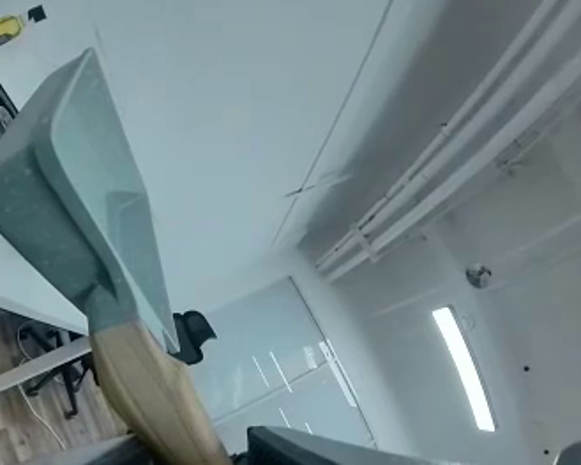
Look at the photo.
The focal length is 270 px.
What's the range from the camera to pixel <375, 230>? approx. 2.59 meters
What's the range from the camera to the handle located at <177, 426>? approx. 0.07 meters
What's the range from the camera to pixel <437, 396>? approx. 2.89 meters
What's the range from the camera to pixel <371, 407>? approx. 2.93 meters
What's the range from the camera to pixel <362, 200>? approx. 3.27 meters
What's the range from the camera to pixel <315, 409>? approx. 2.73 meters
